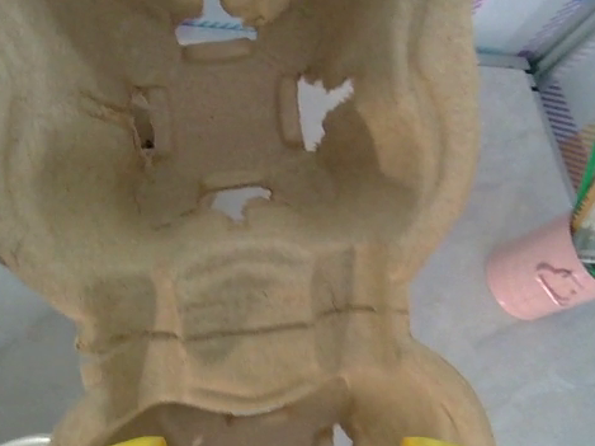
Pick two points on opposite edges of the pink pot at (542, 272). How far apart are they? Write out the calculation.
Real size ≈ 8.3 cm
Edges: (525, 235), (562, 309)
Size in the image = √((562 - 525)² + (309 - 235)²) = 83 px
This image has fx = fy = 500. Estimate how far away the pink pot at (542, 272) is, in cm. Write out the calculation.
Depth = focal length · real size / size in the image = 500 · 8.3 / 83 = 50.0 cm
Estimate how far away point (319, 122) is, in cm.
55.1
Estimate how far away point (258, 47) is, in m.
0.12
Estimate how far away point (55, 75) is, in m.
0.10
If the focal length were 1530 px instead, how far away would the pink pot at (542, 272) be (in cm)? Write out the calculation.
Depth = focal length · real size / size in the image = 1530 · 8.3 / 83 = 153.0 cm
